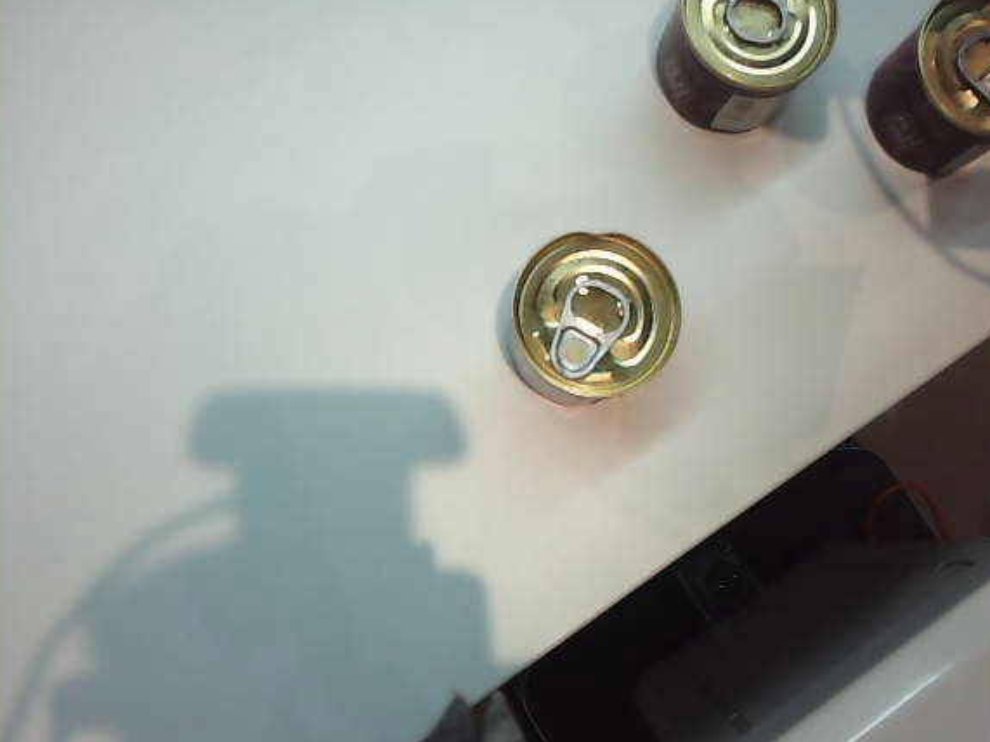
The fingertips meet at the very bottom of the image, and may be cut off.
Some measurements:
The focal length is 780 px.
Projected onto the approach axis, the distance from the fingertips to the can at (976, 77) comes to 9.1 in.
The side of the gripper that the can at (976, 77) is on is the right.
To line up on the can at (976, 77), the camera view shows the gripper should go up.
